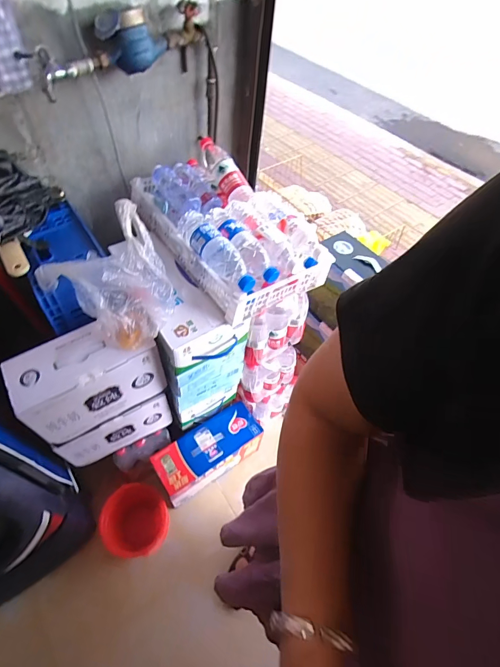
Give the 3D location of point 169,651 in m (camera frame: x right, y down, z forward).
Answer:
(-0.217, 0.845, 0.958)

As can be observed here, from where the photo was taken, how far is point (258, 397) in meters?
1.092

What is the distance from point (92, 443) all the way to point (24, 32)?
34.94 inches

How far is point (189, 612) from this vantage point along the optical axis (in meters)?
0.967

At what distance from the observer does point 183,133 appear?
93.8 cm

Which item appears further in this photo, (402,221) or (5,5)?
(402,221)

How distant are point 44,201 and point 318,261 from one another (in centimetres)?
64.9

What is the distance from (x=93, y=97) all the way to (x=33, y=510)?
873 millimetres

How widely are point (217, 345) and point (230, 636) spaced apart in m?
0.774

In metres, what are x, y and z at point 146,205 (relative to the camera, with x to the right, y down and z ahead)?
(-0.248, -0.306, 0.832)

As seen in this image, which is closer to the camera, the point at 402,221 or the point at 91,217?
the point at 91,217

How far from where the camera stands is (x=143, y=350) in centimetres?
71.2

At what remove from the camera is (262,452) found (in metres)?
1.256

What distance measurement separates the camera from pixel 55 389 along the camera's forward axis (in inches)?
26.19

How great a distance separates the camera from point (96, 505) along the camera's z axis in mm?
1058

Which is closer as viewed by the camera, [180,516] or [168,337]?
[168,337]

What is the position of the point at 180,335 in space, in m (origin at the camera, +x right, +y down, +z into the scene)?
(-0.142, 0.003, 0.716)

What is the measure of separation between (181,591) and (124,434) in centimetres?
44.9

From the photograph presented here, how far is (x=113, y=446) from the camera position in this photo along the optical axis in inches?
37.72

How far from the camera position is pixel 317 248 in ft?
2.483

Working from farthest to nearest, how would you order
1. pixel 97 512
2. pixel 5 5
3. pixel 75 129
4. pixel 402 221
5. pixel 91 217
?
pixel 402 221, pixel 97 512, pixel 91 217, pixel 75 129, pixel 5 5

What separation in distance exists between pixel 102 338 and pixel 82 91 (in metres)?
0.524

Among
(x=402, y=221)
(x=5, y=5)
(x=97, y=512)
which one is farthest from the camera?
(x=402, y=221)
